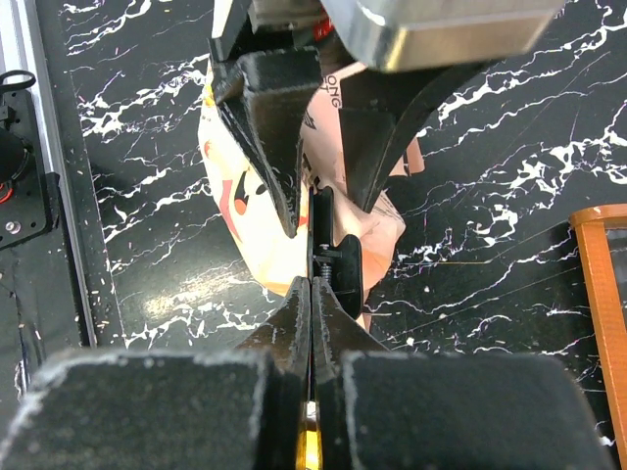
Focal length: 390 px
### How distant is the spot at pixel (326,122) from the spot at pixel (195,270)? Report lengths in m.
0.224 m.

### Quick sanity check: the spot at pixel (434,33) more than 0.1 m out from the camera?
No.

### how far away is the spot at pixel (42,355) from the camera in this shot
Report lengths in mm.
381 mm.

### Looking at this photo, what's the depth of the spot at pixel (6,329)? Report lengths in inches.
15.3 in.

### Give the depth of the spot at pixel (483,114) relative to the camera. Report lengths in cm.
38.5 cm.

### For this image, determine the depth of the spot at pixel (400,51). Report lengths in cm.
6.8 cm.

